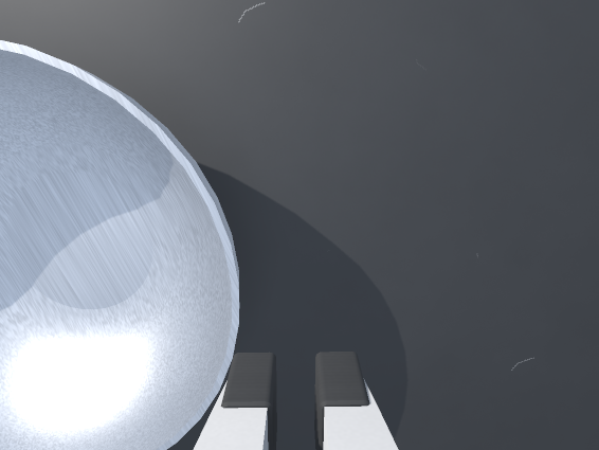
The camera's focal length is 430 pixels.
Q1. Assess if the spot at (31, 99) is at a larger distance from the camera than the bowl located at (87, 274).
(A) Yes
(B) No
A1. B

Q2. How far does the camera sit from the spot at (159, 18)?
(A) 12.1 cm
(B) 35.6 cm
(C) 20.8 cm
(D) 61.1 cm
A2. C

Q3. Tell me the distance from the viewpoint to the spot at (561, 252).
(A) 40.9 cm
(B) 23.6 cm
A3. B

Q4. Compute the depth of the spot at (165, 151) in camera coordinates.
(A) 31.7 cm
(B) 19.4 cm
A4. B

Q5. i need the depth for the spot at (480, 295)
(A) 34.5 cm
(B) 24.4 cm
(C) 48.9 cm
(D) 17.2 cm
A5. B

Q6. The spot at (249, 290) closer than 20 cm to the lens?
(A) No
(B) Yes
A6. A

